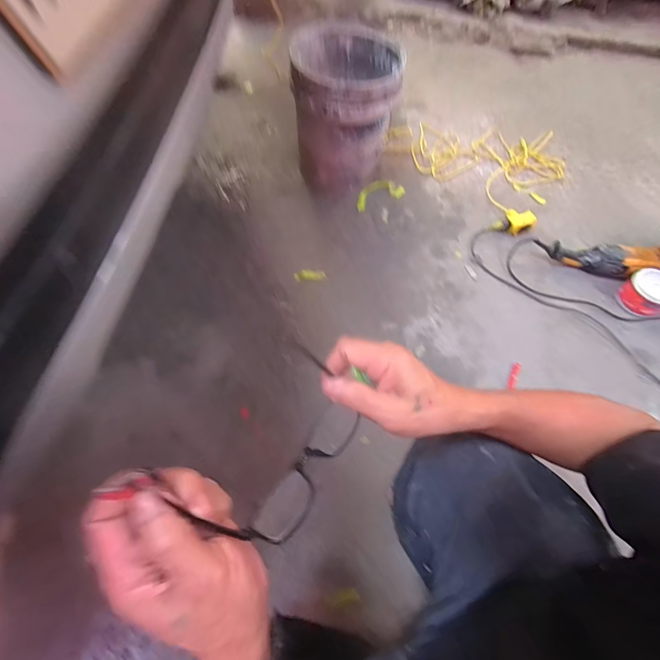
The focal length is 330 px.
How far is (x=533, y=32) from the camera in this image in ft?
4.97

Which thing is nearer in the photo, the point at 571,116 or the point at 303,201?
the point at 303,201

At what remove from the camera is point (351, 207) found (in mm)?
1037

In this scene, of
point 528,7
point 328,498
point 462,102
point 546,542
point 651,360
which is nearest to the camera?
point 546,542

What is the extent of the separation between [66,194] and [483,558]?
0.49 m

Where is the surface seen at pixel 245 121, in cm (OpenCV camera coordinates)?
(-29.9, -74.0, 118.3)

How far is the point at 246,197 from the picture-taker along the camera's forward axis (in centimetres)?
101.5

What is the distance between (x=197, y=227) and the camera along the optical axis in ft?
3.13

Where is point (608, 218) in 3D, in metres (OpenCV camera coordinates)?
(0.877, -0.352, 1.053)

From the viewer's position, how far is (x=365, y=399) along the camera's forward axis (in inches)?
10.78

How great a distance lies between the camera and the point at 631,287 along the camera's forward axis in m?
0.89

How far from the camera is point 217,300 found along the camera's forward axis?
913 millimetres

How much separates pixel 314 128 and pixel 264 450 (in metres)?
0.82

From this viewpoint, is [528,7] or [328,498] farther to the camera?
[528,7]

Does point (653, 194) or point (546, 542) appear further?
point (653, 194)

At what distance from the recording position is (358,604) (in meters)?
0.61

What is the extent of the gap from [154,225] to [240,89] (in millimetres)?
1152

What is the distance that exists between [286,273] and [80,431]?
0.60 metres

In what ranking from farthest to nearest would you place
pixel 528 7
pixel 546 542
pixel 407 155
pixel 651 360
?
pixel 528 7 → pixel 407 155 → pixel 651 360 → pixel 546 542

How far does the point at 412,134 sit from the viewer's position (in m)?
1.19

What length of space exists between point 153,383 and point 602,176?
160.5 centimetres

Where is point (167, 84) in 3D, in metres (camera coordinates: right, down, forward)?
(-0.199, -0.300, 0.409)

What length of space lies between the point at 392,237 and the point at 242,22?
4.092 feet
